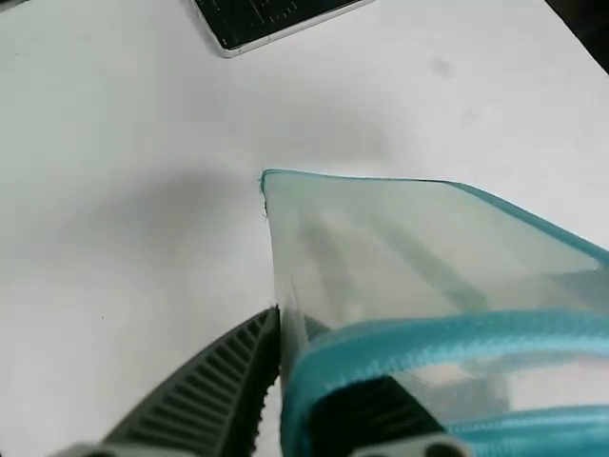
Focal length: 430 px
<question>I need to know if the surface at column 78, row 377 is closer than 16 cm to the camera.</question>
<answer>Nope.</answer>
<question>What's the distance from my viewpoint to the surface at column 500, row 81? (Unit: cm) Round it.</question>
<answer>40 cm.</answer>
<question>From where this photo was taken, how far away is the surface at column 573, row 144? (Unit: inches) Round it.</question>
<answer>16 in.</answer>
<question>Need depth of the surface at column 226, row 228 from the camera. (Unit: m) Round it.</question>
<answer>0.34 m.</answer>
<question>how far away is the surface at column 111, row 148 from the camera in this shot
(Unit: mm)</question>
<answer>342 mm.</answer>
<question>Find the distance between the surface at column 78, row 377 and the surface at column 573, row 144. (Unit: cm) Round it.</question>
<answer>45 cm.</answer>
